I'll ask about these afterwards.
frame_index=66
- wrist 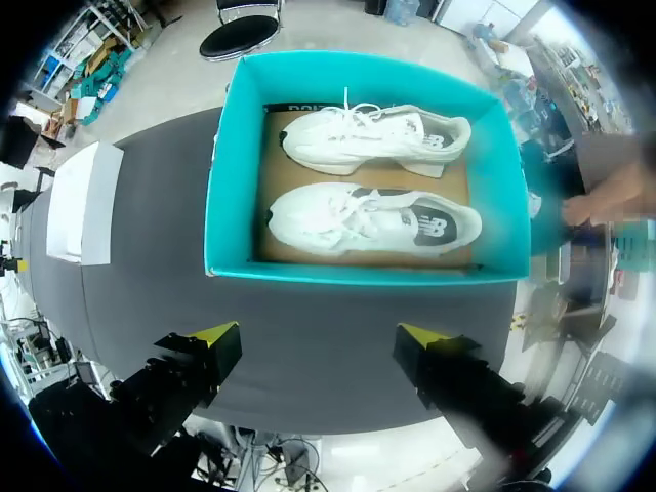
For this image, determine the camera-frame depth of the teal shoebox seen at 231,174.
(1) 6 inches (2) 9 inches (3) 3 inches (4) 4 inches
2
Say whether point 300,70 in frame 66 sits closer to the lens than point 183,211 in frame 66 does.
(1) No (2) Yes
2
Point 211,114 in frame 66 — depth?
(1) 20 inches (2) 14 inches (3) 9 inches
2
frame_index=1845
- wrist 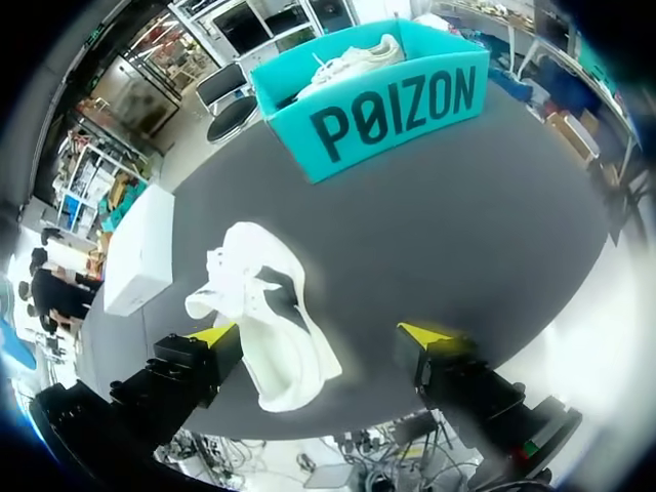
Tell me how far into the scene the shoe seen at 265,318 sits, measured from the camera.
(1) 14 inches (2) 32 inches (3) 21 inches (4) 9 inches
4
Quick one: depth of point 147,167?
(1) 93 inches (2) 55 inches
1
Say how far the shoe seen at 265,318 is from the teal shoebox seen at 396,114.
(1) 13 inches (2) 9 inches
1
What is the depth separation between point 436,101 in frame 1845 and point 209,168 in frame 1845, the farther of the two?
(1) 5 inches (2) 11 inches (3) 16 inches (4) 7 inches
2
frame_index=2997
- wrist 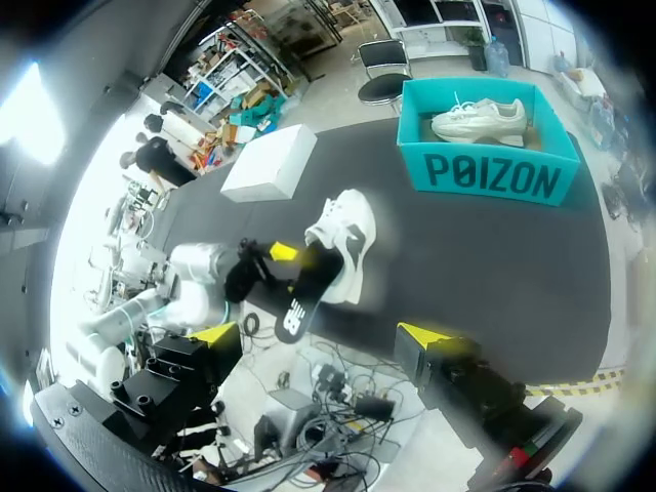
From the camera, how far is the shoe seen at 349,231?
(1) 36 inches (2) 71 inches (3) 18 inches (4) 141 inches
3
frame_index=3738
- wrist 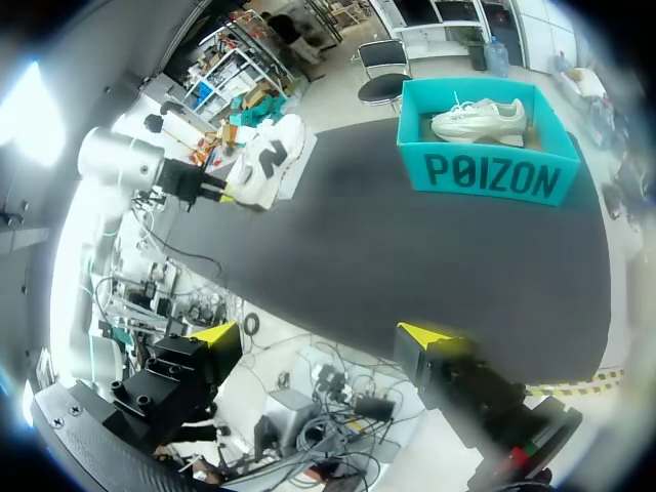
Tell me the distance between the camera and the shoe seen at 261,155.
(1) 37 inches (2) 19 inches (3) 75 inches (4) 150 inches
2
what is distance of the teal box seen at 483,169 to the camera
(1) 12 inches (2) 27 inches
1
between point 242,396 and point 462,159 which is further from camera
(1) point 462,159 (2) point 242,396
2
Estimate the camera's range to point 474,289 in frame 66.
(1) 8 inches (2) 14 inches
2
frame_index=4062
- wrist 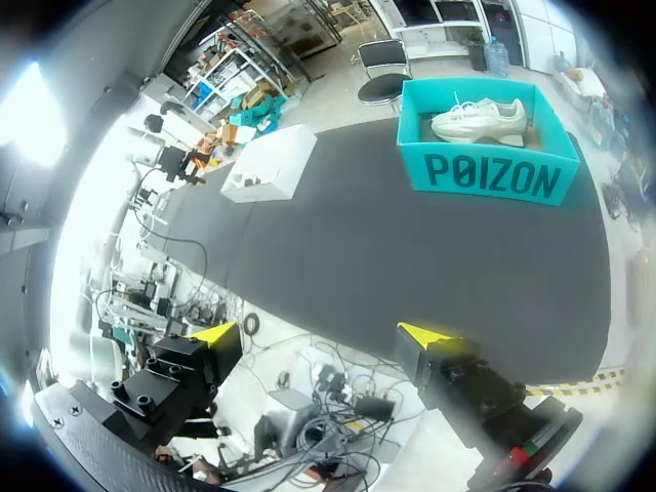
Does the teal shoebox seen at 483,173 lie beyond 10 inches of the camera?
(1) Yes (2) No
1
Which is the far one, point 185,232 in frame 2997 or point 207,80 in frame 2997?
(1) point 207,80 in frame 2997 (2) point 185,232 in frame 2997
1
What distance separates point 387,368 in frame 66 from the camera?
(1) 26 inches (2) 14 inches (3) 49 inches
2
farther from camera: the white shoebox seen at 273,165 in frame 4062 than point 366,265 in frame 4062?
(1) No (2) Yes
2
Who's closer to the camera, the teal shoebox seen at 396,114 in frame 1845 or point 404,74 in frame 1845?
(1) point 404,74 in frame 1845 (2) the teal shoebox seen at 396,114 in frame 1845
1
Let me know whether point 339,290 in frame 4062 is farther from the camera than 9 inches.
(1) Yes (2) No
1
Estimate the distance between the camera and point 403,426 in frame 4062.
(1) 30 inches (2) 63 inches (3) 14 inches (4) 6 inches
1
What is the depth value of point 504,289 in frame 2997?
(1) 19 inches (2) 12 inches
2
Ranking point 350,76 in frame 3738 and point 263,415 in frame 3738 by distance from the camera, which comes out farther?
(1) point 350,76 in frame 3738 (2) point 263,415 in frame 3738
1
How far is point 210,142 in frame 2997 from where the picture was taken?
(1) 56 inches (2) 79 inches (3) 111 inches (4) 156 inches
4
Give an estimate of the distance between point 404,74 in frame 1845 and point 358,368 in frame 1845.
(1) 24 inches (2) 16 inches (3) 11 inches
2
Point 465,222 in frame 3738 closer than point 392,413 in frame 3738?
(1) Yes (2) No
1
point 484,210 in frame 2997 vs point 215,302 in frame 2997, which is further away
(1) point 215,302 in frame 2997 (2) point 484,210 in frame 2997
1
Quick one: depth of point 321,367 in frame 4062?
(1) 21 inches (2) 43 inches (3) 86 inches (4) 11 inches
2
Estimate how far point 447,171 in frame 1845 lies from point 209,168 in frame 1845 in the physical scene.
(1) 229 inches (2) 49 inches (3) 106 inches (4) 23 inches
4
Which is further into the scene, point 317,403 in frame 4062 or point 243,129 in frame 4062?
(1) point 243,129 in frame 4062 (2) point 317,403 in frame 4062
1
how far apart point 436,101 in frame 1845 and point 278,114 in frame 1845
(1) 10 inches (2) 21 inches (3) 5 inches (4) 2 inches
1
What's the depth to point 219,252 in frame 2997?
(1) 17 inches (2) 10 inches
1
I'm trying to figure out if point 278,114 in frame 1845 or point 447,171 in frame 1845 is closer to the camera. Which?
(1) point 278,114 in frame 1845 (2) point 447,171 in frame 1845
1
